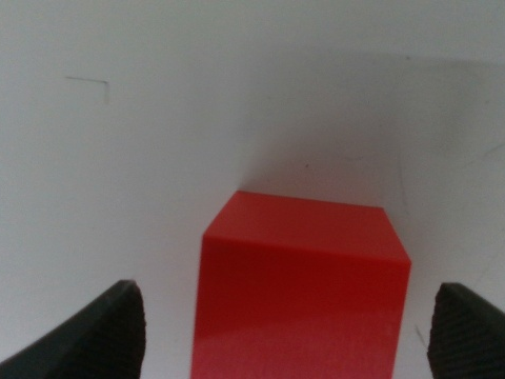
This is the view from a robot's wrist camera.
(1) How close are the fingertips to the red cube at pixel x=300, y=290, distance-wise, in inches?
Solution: That's about 0.5 inches.
